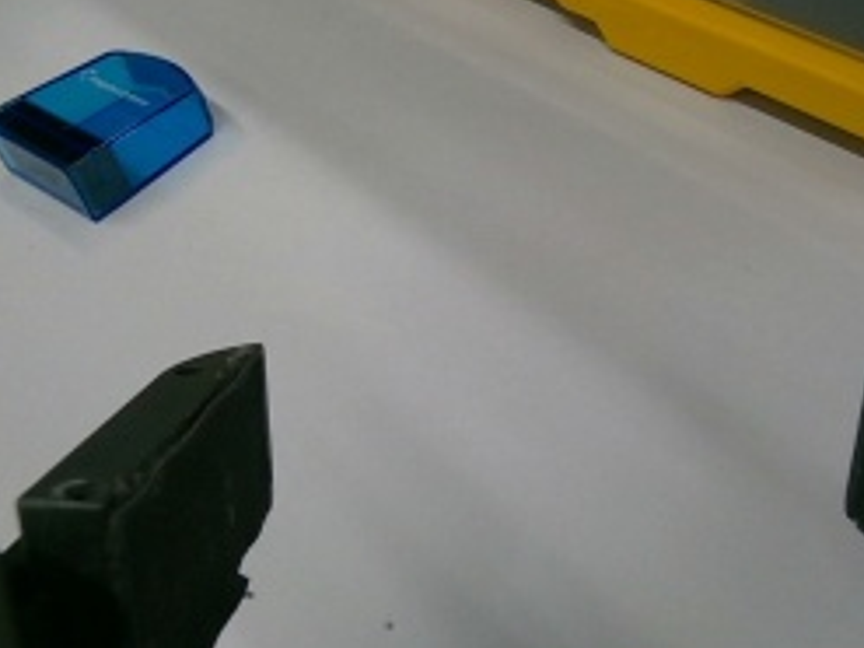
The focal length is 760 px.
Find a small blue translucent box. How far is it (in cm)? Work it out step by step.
Position in the image: (92, 131)
Opposite edges: (26, 177), (183, 72)
Apparent span = √((183 - 26)² + (177 - 72)²) = 189 px
Actual span ≈ 6.2 cm
Depth = focal length · actual span / apparent span = 760 · 6.2 / 189 = 24.9 cm
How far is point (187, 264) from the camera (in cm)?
22.8
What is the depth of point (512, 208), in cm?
23.3
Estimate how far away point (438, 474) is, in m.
0.178
